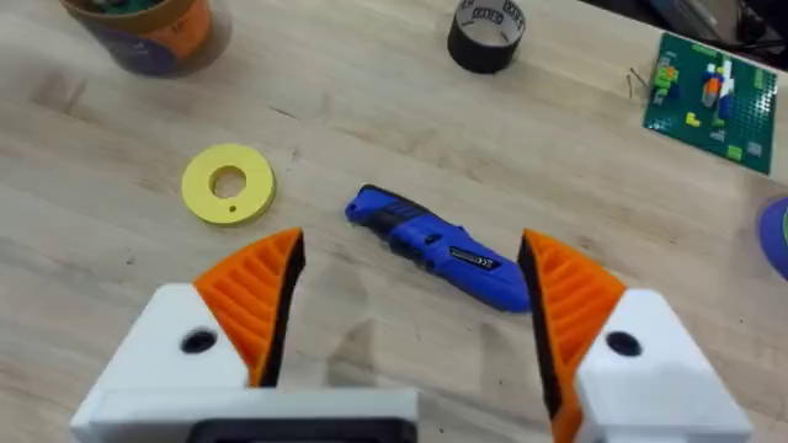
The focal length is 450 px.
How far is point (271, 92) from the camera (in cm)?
51.5
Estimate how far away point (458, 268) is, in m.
0.427
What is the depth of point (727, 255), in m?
0.503
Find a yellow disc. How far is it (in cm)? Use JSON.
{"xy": [223, 211], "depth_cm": 44.6}
